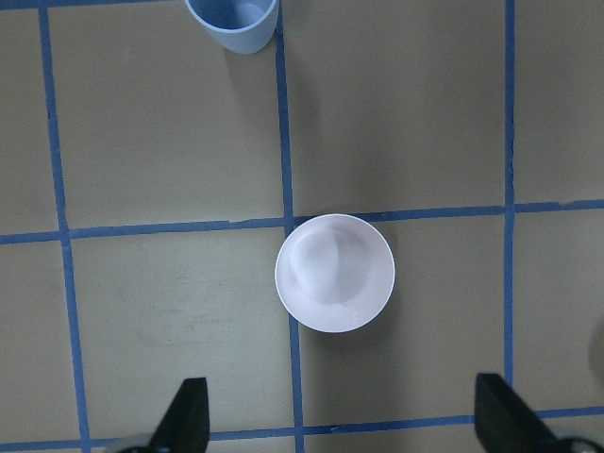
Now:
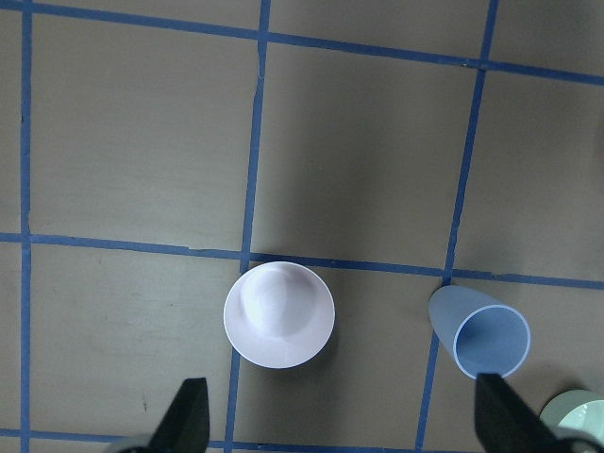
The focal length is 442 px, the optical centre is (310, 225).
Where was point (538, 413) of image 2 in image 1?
out of view
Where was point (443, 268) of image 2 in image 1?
[503, 204]
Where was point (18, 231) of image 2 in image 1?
[56, 229]
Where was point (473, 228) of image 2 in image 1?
[528, 156]
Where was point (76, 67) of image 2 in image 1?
[95, 52]
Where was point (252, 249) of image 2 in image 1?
[295, 213]
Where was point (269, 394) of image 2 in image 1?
[335, 370]
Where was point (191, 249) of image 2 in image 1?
[232, 222]
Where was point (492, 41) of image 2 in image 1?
out of view
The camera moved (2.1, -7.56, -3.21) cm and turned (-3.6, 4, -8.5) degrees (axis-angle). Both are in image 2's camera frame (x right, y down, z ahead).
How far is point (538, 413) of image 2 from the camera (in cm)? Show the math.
In image 1: out of view, so can't triangulate
Depth: about 57.1 cm
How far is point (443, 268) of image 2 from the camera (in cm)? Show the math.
In image 1: (503, 204)
Lens distortion: small
With the camera's turn undone = (503, 204) rotated by (3.6, -4, 8.5) degrees = (471, 203)
Shift in y = 203 - 268 = -65 px
Pixels from centre = 203 - 225 = -22 px
Depth = (focal length * move down - pixels from centre * move ahead) / shift = (442 * (-7.56) - (-22) * (-3.21)) / (-65) = (-3341.52 - 70.62) / (-65) = -3412.14 / (-65) = 52.5 cm
